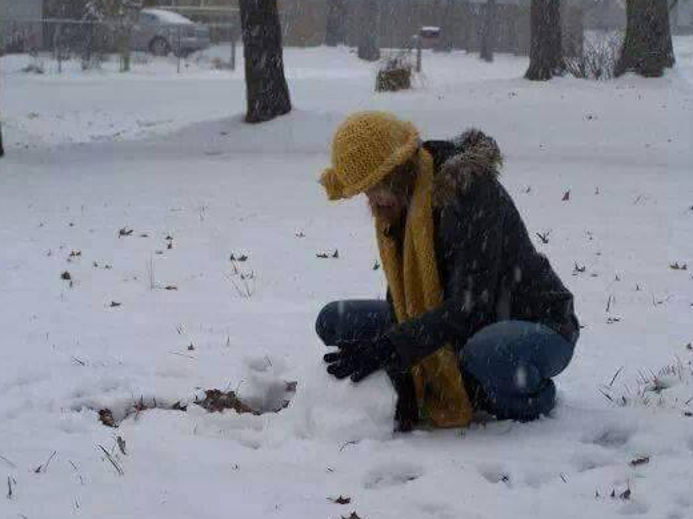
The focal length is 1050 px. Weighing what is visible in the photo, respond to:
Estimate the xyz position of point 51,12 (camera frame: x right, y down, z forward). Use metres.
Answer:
(-11.27, -9.44, 40.10)

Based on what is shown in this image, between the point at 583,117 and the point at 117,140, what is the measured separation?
7.71 metres

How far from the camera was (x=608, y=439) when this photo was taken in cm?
435

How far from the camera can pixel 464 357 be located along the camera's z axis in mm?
4255

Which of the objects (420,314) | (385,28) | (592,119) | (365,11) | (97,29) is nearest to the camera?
(420,314)

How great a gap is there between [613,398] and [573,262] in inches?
143

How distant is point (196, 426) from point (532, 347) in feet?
4.86

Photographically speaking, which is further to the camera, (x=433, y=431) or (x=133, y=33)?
(x=133, y=33)

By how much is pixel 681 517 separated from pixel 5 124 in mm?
17513

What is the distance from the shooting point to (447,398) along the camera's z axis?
436 cm

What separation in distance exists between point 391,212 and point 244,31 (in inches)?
520

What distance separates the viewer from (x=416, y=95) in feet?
66.1

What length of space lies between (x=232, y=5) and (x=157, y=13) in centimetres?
636

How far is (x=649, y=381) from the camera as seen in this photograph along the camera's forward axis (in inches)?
200

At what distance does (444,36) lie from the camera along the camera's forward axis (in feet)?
167

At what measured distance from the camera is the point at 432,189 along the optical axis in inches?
160

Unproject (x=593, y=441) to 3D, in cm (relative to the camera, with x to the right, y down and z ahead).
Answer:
(102, 75, 432)

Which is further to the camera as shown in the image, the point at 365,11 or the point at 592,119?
the point at 365,11

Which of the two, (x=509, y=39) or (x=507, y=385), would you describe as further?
(x=509, y=39)

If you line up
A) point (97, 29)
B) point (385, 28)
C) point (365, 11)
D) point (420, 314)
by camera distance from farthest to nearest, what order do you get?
1. point (385, 28)
2. point (365, 11)
3. point (97, 29)
4. point (420, 314)

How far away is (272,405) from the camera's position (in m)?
5.09

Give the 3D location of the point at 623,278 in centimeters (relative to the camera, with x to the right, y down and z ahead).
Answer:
(205, 14, 779)

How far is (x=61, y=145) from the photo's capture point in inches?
674
